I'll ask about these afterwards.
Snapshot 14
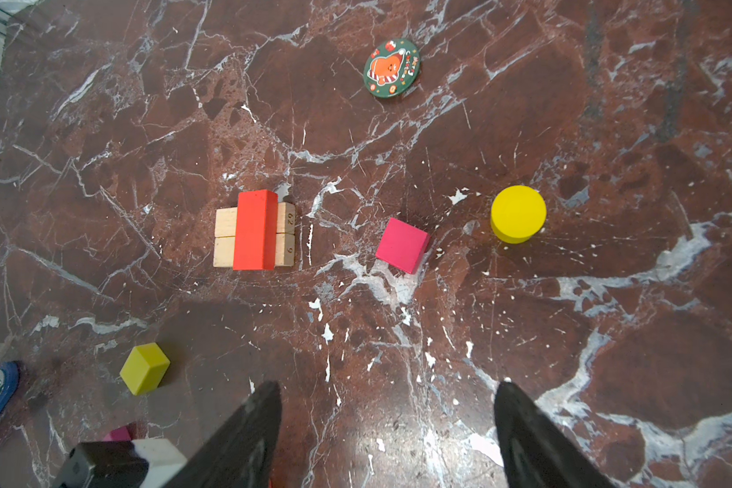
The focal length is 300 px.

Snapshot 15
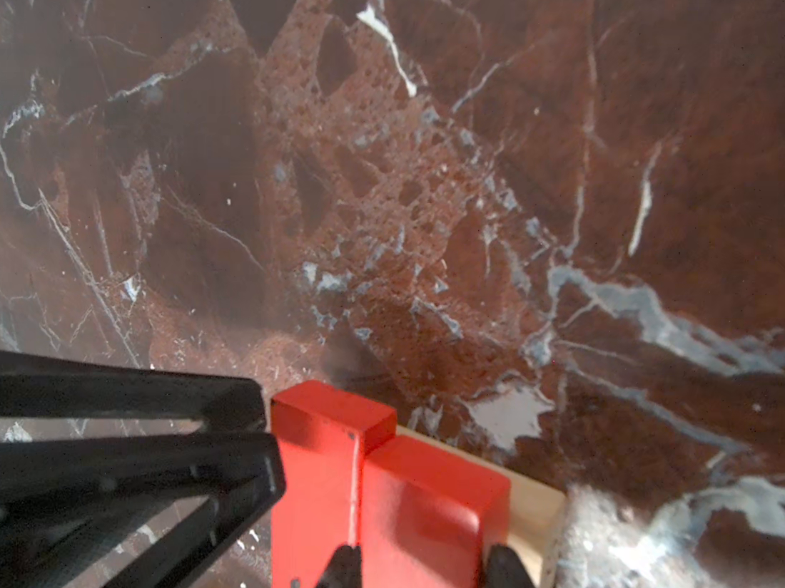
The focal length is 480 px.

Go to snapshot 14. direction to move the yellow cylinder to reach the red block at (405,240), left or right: left
